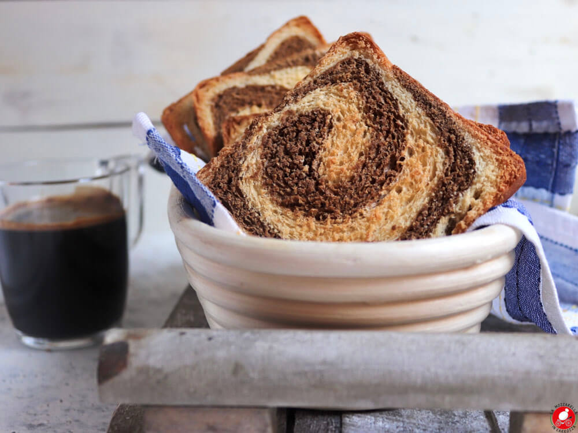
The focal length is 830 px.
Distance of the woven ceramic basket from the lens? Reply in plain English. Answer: Measured from the camera, the woven ceramic basket is 42.6 cm away.
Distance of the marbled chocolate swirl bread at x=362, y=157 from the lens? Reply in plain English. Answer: Measured from the camera, the marbled chocolate swirl bread at x=362, y=157 is 51.2 cm away.
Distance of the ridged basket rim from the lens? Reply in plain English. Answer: Measured from the camera, the ridged basket rim is 42.0 cm away.
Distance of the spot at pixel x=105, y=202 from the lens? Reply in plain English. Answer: Measured from the camera, the spot at pixel x=105, y=202 is 68.3 cm away.
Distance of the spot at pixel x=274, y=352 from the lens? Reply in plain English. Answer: Measured from the camera, the spot at pixel x=274, y=352 is 42.1 cm away.
